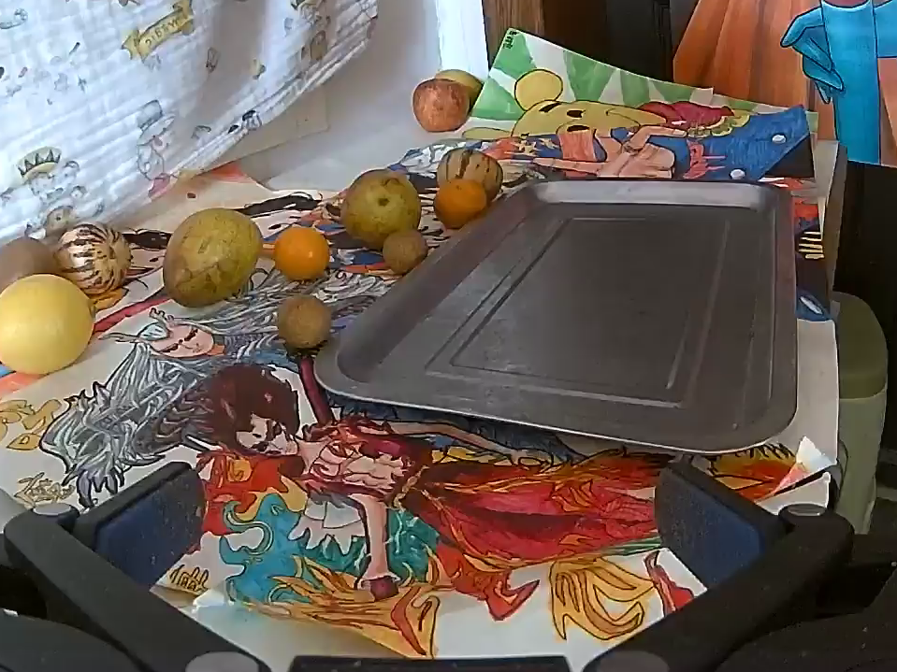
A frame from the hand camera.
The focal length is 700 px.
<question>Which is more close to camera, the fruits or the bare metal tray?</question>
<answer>The bare metal tray</answer>
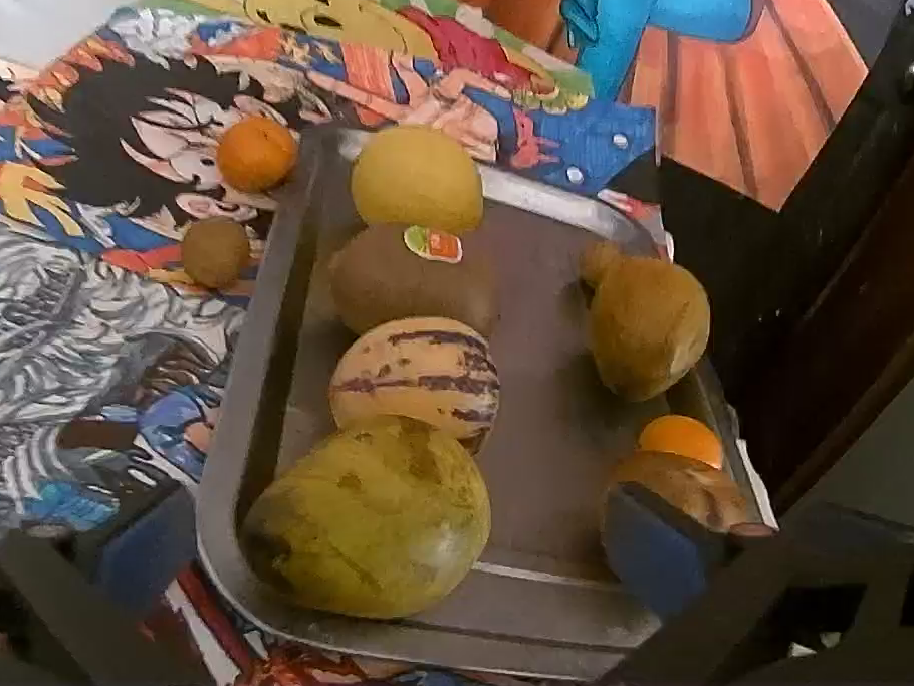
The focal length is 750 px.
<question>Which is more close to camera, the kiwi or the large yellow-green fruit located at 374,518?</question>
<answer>The large yellow-green fruit</answer>
